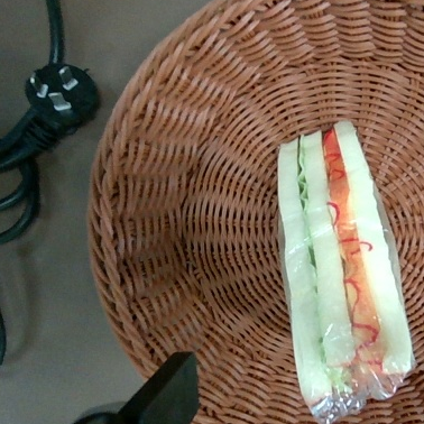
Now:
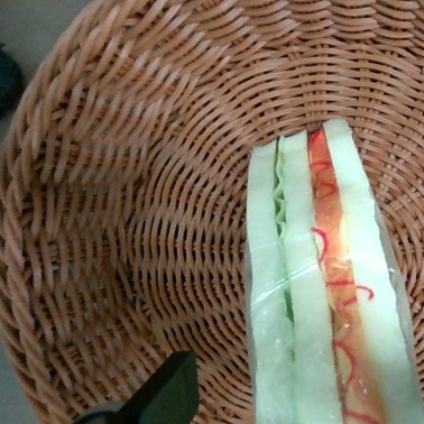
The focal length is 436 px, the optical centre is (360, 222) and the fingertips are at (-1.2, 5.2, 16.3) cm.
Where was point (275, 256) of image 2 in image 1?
[300, 222]
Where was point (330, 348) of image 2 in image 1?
[342, 283]
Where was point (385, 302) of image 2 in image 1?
[380, 252]
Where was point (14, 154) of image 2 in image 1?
[106, 153]
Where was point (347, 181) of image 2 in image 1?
[352, 167]
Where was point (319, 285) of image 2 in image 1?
[333, 241]
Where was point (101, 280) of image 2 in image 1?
[164, 250]
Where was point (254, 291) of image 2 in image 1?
[286, 247]
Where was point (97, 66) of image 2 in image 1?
[165, 86]
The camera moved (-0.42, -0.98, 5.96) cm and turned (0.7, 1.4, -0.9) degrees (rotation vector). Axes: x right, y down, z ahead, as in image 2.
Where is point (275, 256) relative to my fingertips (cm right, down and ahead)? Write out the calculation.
Same point in image 1: (300, 222)
Lens distortion: small
Without the rotation = (300, 222) rotated by (-0.7, -1.4, 0.9) degrees = (289, 226)
Disparity in y = 226 − 256 = -30 px
Pixels from centre = 226 − 222 = 4 px
Depth = (focal length × move down − pixels from centre × move ahead) ÷ disparity = (436 × (-0.98) − 4 × 5.96) ÷ (-30) = (-427.28 − 23.84) ÷ (-30) = -451.12 ÷ (-30) = 15.0 cm
Right of the camera = (x − centre x) × depth ÷ focal length = (275 − 360) × 15.0 ÷ 436 = -2.9 cm
Down from the camera = (y − centre y) × depth ÷ focal length = (256 − 222) × 15.0 ÷ 436 = 1.2 cm
Offset = (right, down, depth) − fingertips = (-2.9, 1.2, 15.0) − (-1.2, 5.2, 16.3) = (-1.7, -4.0, -1.3) cm
Would the fingertips close on that exact spot? no
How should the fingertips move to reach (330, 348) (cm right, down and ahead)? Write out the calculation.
Same point in image 1: (342, 283)
Lens distortion: small
Without the rotation = (342, 283) rotated by (-0.7, -1.4, 0.9) degrees = (330, 288)
Disparity in y = 288 − 348 = -60 px
Pixels from centre = 288 − 222 = 66 px
Depth = (focal length × move down − pixels from centre × move ahead) ÷ disparity = (436 × (-0.98) − 66 × 5.96) ÷ (-60) = (-427.28 − 393.36) ÷ (-60) = -820.64 ÷ (-60) = 13.7 cm
Right of the camera = (x − centre x) × depth ÷ focal length = (330 − 360) × 13.7 ÷ 436 = -0.9 cm
Down from the camera = (y − centre y) × depth ÷ focal length = (348 − 222) × 13.7 ÷ 436 = 4.0 cm
Offset = (right, down, depth) − fingertips = (-0.9, 4.0, 13.7) − (-1.2, 5.2, 16.3) = (0.3, -1.2, -2.6) cm
Would the fingertips close on that exact spot? maybe
